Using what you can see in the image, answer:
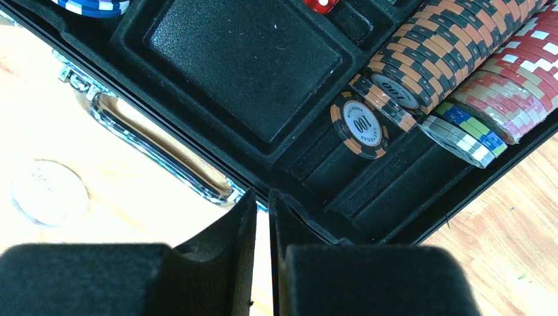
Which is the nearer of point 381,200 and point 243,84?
point 243,84

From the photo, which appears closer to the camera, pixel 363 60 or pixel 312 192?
pixel 363 60

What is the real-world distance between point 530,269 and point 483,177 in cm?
13.0

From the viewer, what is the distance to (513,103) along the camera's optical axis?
0.13 metres

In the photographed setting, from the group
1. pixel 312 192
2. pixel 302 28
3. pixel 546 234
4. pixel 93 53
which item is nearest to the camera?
pixel 93 53

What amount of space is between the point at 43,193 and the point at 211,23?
0.541 feet

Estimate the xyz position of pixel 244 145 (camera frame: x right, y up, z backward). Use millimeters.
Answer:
(-19, 7, -160)

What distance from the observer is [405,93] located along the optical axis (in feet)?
0.44

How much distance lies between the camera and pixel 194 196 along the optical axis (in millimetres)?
201

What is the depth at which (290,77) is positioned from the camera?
6.50 inches

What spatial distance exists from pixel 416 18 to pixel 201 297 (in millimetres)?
141

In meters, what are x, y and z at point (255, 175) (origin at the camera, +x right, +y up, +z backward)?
(-0.012, -0.009, -0.151)

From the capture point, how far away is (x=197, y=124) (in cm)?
14.6

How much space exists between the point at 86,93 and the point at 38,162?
8.4 centimetres

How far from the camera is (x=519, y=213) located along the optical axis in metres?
0.21

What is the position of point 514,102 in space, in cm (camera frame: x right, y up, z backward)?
(10.7, 2.5, -13.2)

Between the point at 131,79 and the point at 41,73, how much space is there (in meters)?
0.08

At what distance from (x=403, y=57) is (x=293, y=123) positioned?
0.213ft

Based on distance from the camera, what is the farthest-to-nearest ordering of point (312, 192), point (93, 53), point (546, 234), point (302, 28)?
point (546, 234), point (312, 192), point (302, 28), point (93, 53)

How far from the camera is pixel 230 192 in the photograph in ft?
0.65

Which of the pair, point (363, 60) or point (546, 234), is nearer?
point (363, 60)

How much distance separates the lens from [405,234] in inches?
6.99

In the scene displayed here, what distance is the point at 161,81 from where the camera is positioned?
0.480ft
